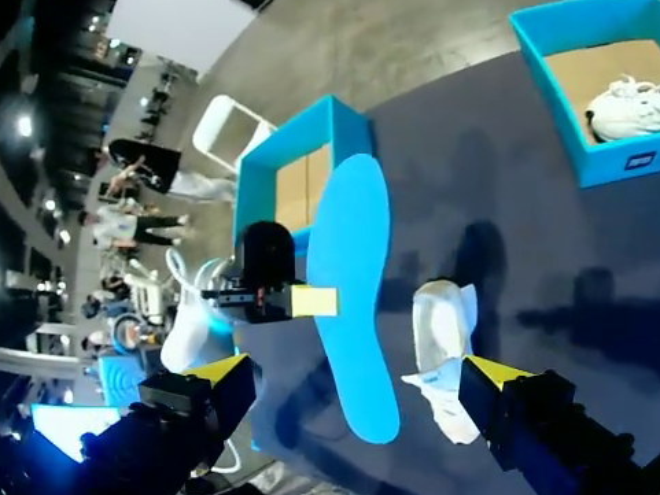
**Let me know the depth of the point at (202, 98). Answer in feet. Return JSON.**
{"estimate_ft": 15.2}

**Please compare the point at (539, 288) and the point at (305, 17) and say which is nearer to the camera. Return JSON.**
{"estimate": "point at (539, 288)"}

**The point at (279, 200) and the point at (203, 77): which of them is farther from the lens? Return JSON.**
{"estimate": "point at (203, 77)"}

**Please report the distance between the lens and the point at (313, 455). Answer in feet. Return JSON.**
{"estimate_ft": 2.1}

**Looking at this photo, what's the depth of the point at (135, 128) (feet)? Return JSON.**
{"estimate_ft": 16.7}

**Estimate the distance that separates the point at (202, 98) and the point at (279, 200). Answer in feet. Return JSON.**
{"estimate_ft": 17.1}

